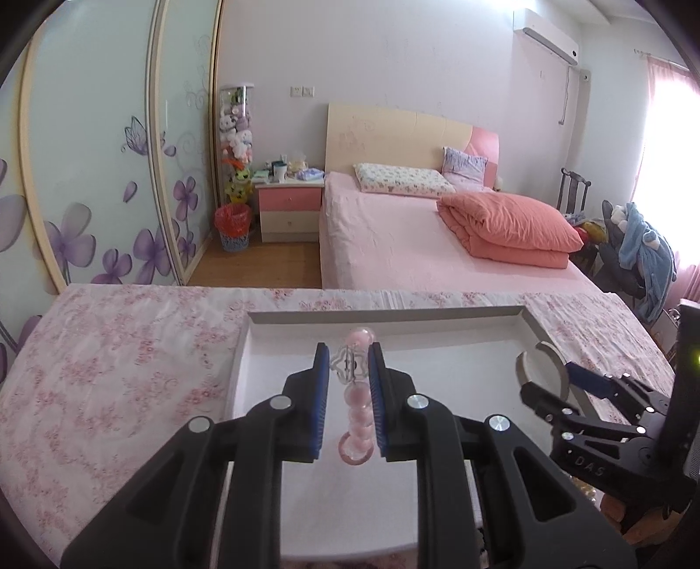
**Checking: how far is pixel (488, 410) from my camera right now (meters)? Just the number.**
0.207

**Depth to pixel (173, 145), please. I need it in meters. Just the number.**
1.123

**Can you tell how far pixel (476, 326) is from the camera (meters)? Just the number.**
0.286

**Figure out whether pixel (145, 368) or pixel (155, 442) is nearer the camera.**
pixel (155, 442)

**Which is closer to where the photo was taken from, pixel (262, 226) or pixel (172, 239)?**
pixel (172, 239)

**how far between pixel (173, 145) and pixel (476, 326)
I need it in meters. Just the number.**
1.642

